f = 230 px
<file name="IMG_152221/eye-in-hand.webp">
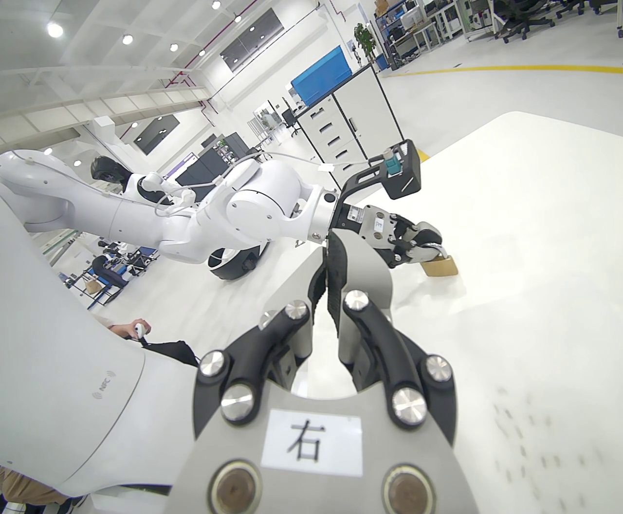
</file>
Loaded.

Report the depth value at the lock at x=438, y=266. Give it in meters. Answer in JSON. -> {"value_m": 0.3}
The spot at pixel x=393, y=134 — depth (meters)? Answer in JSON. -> {"value_m": 2.0}
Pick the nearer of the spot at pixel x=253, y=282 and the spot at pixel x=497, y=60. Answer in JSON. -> {"value": "spot at pixel x=253, y=282"}
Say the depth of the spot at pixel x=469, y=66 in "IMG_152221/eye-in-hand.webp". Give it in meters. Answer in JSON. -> {"value_m": 3.2}
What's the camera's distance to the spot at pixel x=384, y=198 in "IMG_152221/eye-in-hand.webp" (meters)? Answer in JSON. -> {"value_m": 0.6}
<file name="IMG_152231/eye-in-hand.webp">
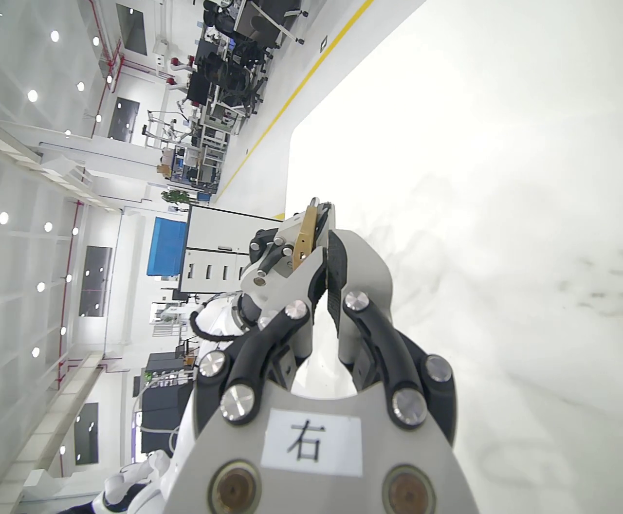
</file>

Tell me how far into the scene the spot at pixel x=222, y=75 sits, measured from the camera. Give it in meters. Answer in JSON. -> {"value_m": 3.8}
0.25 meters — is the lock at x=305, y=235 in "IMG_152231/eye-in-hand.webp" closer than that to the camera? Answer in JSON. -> {"value": true}
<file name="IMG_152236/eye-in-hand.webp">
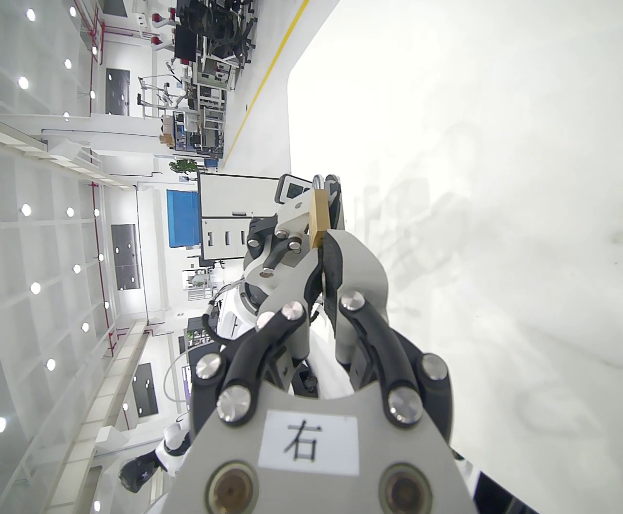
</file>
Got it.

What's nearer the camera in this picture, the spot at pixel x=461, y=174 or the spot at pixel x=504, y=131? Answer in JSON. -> {"value": "spot at pixel x=504, y=131"}
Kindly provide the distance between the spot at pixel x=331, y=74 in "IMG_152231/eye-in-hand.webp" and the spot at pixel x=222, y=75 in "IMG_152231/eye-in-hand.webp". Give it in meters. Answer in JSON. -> {"value_m": 2.8}
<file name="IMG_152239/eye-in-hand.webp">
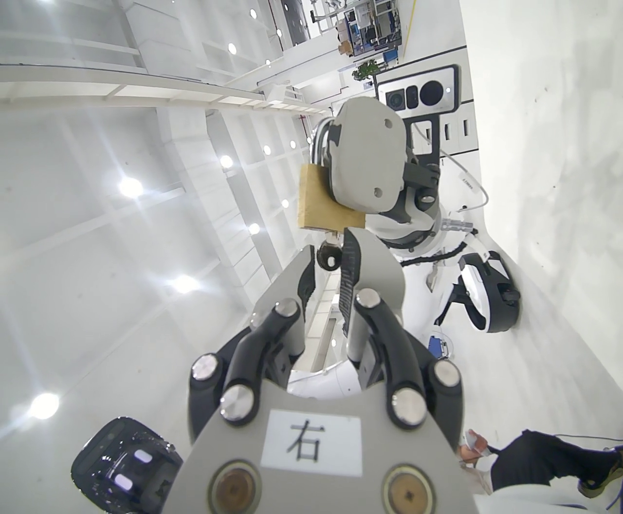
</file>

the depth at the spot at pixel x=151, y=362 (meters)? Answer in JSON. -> {"value_m": 3.0}
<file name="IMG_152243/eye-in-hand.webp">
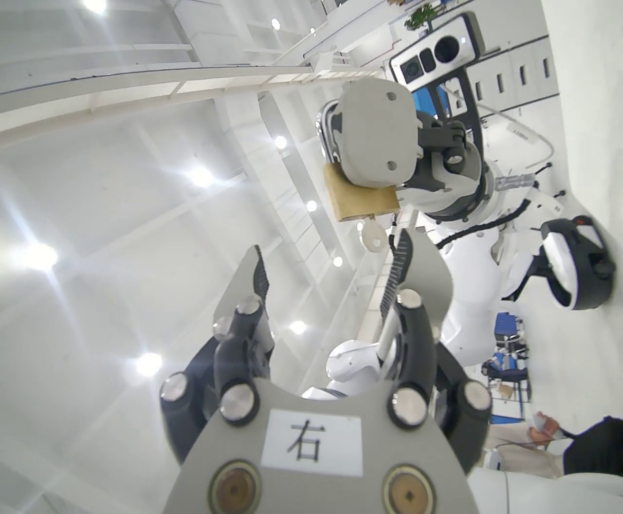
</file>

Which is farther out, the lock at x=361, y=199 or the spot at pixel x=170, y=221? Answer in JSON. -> {"value": "spot at pixel x=170, y=221"}
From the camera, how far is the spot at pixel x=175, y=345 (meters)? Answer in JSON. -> {"value_m": 2.7}
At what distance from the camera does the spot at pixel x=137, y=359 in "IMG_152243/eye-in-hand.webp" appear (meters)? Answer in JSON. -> {"value_m": 2.4}
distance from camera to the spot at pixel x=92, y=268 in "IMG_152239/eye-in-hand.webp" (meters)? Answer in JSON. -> {"value_m": 2.6}
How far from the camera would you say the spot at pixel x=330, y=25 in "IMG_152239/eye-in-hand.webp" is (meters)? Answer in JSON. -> {"value_m": 5.9}
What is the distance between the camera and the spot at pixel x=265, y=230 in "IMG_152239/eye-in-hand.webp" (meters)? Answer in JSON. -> {"value_m": 5.5}
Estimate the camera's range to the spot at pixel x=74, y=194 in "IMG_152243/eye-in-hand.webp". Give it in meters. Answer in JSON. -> {"value_m": 2.1}
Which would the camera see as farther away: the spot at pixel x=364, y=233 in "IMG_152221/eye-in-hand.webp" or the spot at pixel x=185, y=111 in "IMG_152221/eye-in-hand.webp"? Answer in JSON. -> {"value": "spot at pixel x=185, y=111 in \"IMG_152221/eye-in-hand.webp\""}
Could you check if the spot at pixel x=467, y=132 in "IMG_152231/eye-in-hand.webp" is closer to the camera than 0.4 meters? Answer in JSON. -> {"value": true}
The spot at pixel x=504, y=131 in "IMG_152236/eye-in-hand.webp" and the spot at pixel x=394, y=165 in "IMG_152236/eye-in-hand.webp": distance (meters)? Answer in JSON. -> {"value_m": 0.1}
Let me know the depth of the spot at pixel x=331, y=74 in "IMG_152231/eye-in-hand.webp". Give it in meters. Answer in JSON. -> {"value_m": 2.0}
